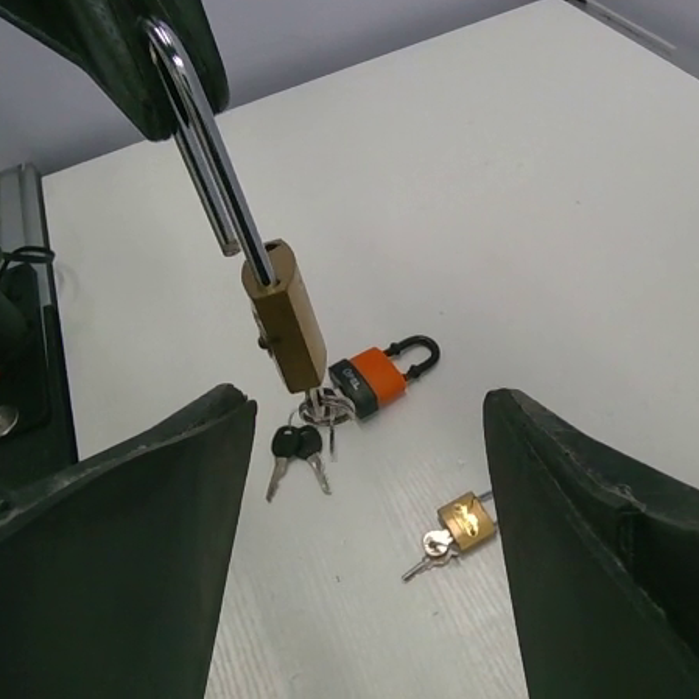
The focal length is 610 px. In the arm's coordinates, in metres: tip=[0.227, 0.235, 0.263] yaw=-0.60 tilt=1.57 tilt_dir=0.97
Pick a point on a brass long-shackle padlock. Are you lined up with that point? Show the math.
Brass long-shackle padlock: at (282, 318)
Going straight down, the gripper lands at: (430, 644)
Gap right in the picture ≈ -0.015 m
Gap up in the picture ≈ 0.004 m
Picture right, in the arm's axes = (cos(yaw), sin(yaw)) = (cos(-0.60), sin(-0.60)) = (0.825, -0.565)
Picture up, in the arm's axes = (-sin(yaw), cos(yaw)) = (0.565, 0.825)
Move = gap right × picture right + gap up × picture up = -0.015 × (0.825, -0.565) + 0.004 × (0.565, 0.825) = (-0.010, 0.012) m
Target = tip + move = (0.227, 0.235) + (-0.010, 0.012) = (0.217, 0.247) m
Length of the move = √((-0.010)² + 0.012²) = 0.016 m
Lined up (within 0.02 m)? 0.016 < 0.02, so yes
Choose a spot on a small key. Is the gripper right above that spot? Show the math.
Small key: at (432, 548)
Going straight down, the gripper lands at: (430, 644)
Gap right in the picture ≈ 0.004 m
Gap up in the picture ≈ 0.052 m
Picture right, in the arm's axes = (cos(yaw), sin(yaw)) = (cos(-0.60), sin(-0.60)) = (0.825, -0.565)
Picture up, in the arm's axes = (-sin(yaw), cos(yaw)) = (0.565, 0.825)
Move = gap right × picture right + gap up × picture up = 0.004 × (0.825, -0.565) + 0.052 × (0.565, 0.825) = (0.033, 0.041) m
Target = tip + move = (0.227, 0.235) + (0.033, 0.041) = (0.260, 0.276) m
Length of the move = √(0.033² + 0.041²) = 0.053 m
Lined up (within 0.02 m)? 0.053 ≥ 0.02, so no
